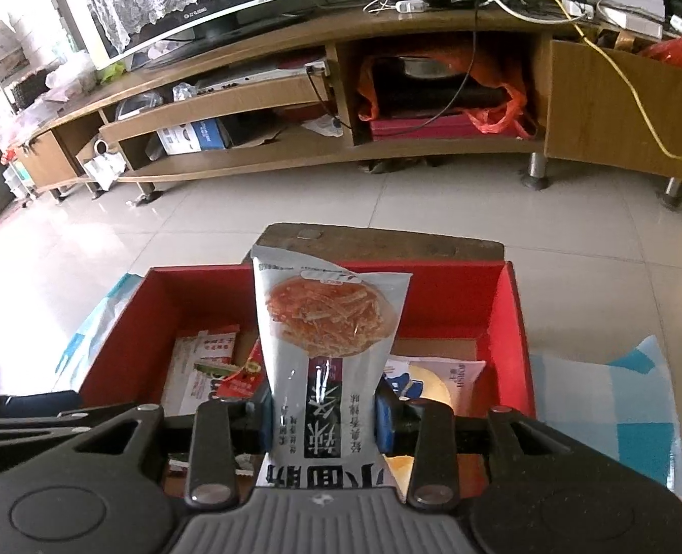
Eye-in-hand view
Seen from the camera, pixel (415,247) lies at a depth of 37 centimeters.
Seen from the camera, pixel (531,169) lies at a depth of 74 centimeters.
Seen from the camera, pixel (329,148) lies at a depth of 80 centimeters.
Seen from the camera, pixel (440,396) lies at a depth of 22 centimeters.
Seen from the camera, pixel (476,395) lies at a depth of 23 centimeters.
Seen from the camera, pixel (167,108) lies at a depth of 76 centimeters.
